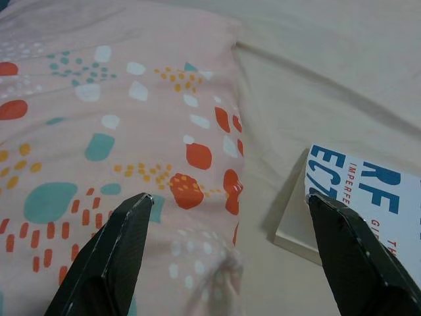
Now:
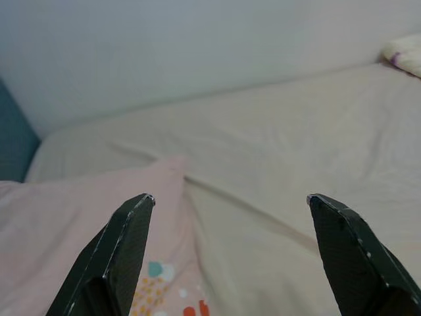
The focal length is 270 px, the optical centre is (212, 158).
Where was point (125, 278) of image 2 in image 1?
on the gripper
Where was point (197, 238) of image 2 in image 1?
[239, 89]
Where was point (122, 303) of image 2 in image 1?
on the gripper
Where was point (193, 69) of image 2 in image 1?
out of view
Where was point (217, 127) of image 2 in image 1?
[281, 12]
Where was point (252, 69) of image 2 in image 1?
out of view
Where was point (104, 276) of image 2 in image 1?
on the gripper
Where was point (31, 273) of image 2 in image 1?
[63, 32]
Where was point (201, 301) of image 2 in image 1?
[236, 116]
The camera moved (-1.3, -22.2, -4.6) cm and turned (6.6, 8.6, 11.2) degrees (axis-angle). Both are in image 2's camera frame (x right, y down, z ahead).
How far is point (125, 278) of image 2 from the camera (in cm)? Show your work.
Same point in image 1: it moves with the camera, so can't triangulate
Depth by eye ≈ 8.0 cm
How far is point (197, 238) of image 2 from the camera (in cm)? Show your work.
Same point in image 1: (239, 89)
Lens distortion: small
Corrected for the turn = (239, 89) rotated by (-6.6, -8.6, -11.2) degrees = (188, 121)
Shift in y = 121 − 238 = -117 px
Pixels from centre = 121 − 158 = -37 px
Depth = (focal length × move down − pixels from centre × move ahead) ÷ shift = (270 × (-22.2) − (-37) × (-4.6)) ÷ (-117) = (-5994 − 170.2) ÷ (-117) = -6164.2 ÷ (-117) = 52.7 cm
